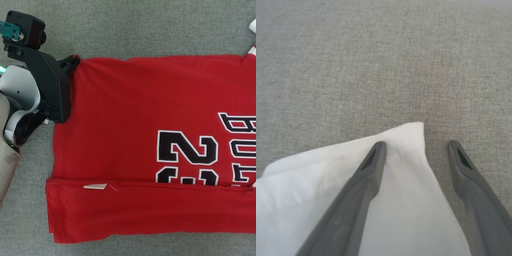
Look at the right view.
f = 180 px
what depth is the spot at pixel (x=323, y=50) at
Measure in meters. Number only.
0.150

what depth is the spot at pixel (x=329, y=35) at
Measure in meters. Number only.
0.154

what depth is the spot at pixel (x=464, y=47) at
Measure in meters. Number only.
0.126

